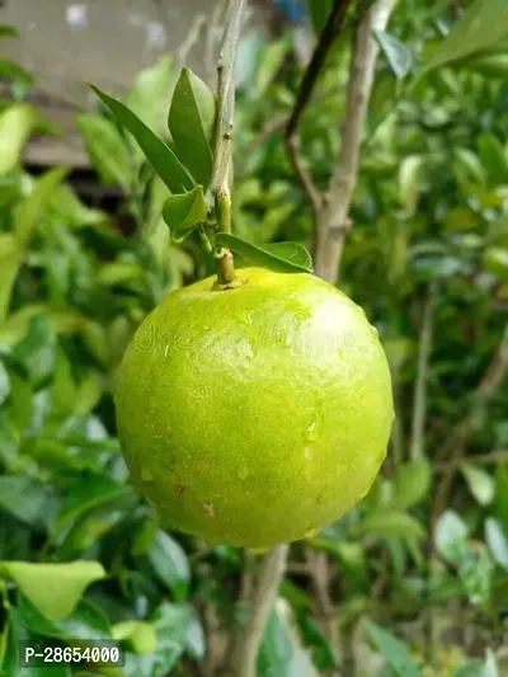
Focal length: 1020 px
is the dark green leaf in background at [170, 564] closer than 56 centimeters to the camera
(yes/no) Yes.
